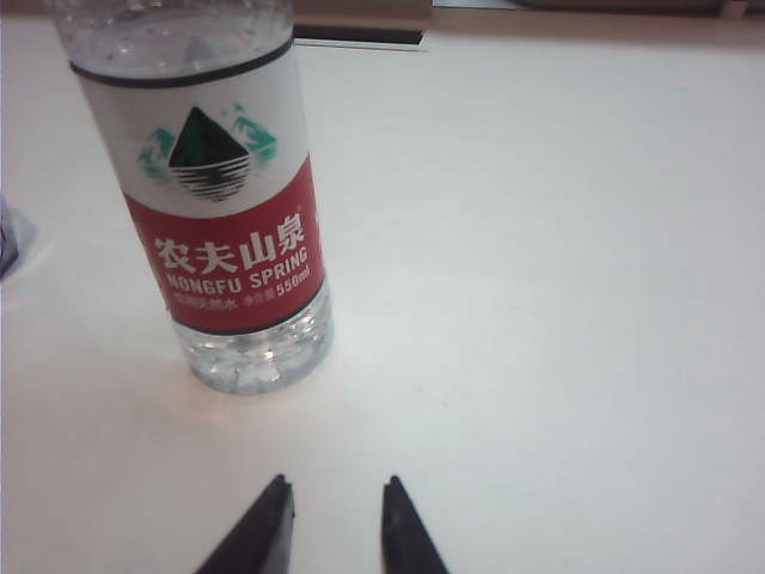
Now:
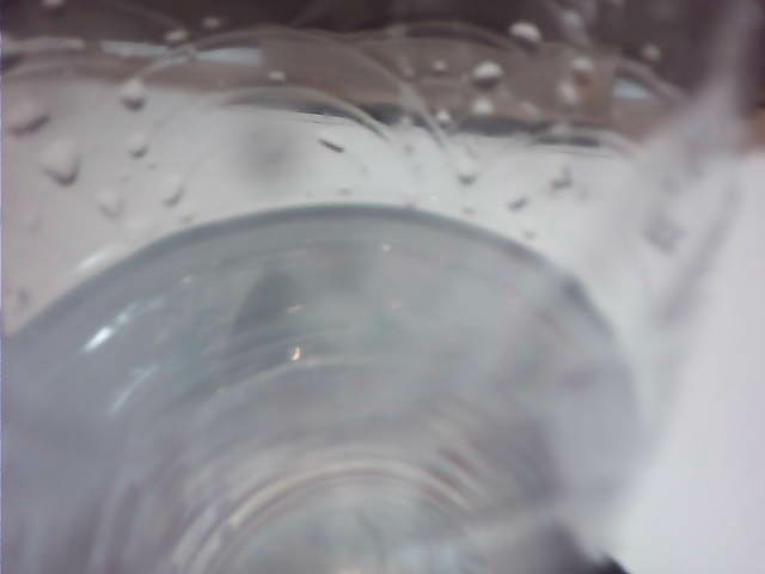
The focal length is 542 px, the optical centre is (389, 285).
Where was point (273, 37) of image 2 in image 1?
out of view
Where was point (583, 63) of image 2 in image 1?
out of view
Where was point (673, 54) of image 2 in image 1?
out of view
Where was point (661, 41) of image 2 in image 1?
out of view
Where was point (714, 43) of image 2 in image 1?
out of view
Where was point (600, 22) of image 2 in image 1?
out of view
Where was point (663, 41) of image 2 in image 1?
out of view
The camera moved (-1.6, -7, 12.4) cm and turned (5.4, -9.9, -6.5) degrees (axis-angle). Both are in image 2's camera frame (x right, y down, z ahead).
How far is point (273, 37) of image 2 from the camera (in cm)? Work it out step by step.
Same point in image 1: out of view, so can't triangulate
Estimated depth ≈ 56.1 cm
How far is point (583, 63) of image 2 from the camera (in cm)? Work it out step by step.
Same point in image 1: out of view, so can't triangulate
Estimated depth ≈ 47.5 cm
